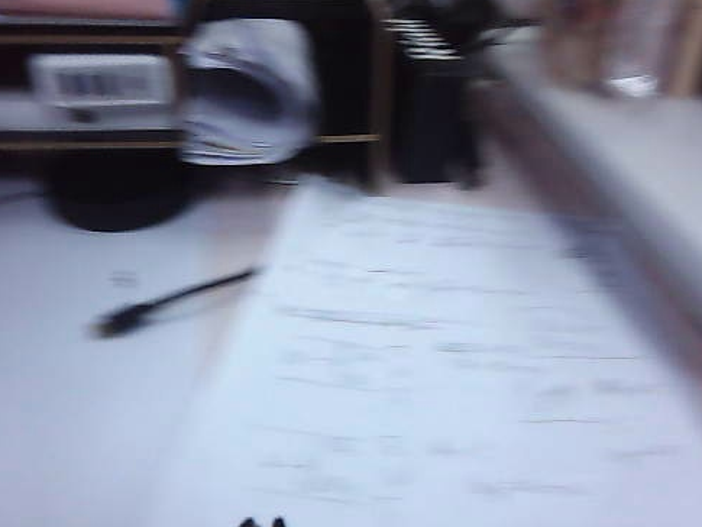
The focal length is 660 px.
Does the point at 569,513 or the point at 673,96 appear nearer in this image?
the point at 569,513

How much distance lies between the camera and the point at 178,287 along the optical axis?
1.204 ft

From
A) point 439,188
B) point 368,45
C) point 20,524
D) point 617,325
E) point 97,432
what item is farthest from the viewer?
point 439,188

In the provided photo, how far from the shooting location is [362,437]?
11.07 inches

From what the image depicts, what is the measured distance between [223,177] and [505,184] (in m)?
0.208

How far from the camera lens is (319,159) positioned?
1.669 ft

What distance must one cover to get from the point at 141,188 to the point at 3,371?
0.154 meters

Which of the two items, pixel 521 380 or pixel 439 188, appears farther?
pixel 439 188

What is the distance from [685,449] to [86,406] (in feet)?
0.857

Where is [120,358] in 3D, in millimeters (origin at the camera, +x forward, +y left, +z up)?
(317, 112, -46)

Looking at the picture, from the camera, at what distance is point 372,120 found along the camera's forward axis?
44.8 cm

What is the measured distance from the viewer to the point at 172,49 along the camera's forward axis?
0.400 meters

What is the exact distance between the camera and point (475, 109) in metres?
0.615

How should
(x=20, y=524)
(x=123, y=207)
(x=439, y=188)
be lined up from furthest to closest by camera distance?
(x=439, y=188) > (x=123, y=207) > (x=20, y=524)

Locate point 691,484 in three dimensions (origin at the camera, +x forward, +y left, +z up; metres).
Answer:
(0.270, -0.137, -0.089)

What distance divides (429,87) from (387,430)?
0.832ft

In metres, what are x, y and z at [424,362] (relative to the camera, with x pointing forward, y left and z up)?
(0.324, -0.036, -0.049)

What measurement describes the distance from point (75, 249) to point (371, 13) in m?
0.238

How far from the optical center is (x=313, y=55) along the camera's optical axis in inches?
20.38

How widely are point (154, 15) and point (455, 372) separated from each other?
0.264 metres

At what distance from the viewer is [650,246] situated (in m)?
0.391

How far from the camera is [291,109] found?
405 millimetres

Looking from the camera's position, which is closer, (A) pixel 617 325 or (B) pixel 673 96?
(A) pixel 617 325
